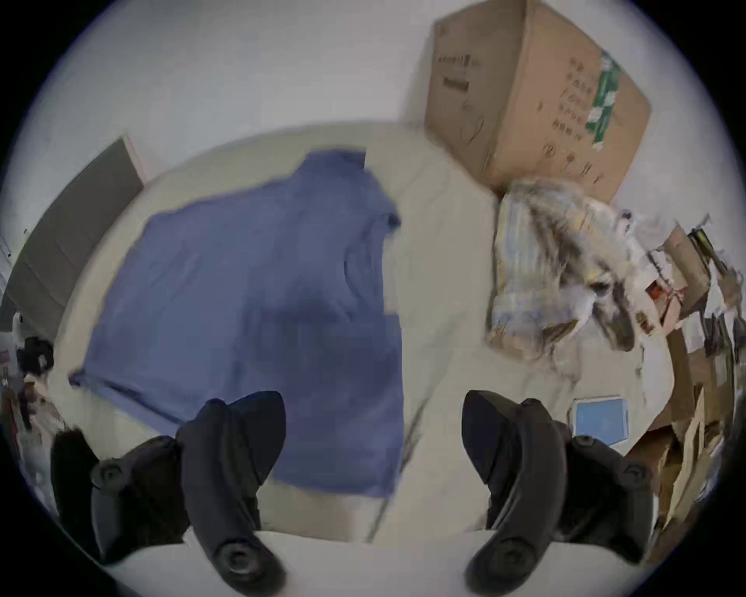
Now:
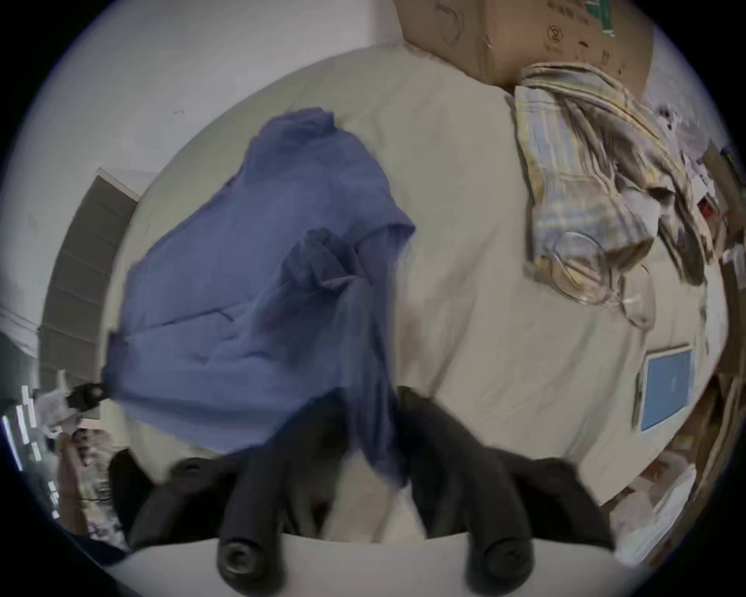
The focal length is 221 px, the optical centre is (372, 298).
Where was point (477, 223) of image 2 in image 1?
[455, 303]
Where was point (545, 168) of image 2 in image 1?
[509, 268]
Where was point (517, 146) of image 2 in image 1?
[492, 248]
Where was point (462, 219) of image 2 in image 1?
[445, 299]
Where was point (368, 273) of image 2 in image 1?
[379, 325]
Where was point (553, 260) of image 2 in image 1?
[504, 333]
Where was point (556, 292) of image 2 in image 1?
[504, 355]
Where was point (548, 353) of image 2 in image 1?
[495, 393]
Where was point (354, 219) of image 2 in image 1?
[372, 284]
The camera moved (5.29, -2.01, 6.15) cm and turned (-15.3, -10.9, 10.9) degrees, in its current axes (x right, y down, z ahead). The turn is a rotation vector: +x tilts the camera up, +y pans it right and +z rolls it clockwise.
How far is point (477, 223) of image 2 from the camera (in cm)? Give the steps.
Match in image 1: (455, 303)
Lens distortion: too large to triangulate
Depth ≈ 16.3 cm
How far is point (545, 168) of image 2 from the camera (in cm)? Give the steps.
Match in image 1: (509, 268)
Lens distortion: too large to triangulate
Depth ≈ 14.5 cm
